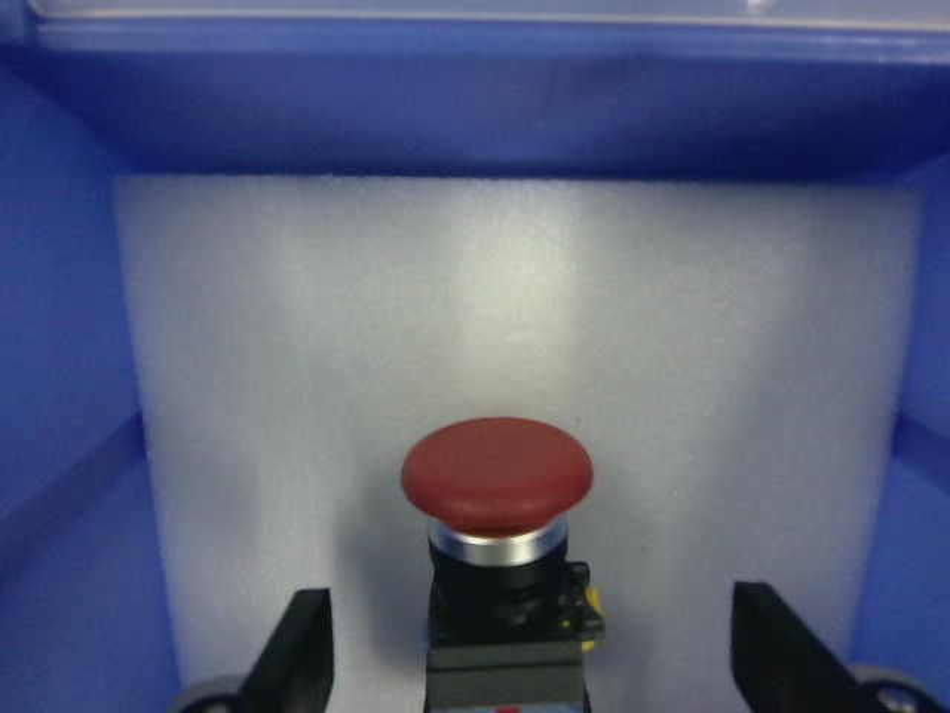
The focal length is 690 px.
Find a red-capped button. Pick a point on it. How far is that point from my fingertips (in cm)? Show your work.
Where the fingertips would meet: pixel (528, 605), depth: about 16.0 cm
Red-capped button: pixel (490, 476), depth: about 13.6 cm
Forward = object depth - fingertip depth = 13.6 - 16.0 = -2.4 cm
Right of the fingertips: about -0.9 cm
Down from the fingertips: about -3.4 cm
Straight-line distance = sqrt(forward^2 + right^2 + down^2) = sqrt((-2.4)^2 + (-0.9)^2 + (-3.4)^2) = 4.3 cm
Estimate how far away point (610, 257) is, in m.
0.151
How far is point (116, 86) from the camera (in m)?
0.114
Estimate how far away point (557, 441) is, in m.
0.149
